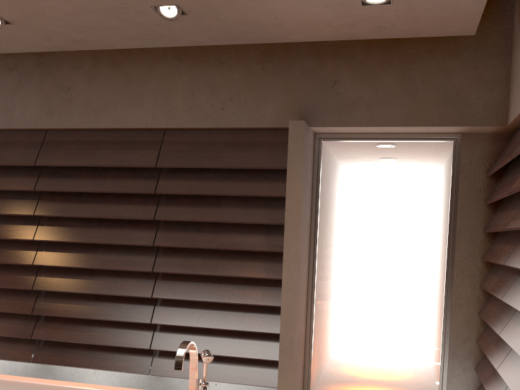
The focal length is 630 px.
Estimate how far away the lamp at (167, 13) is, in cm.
354.9
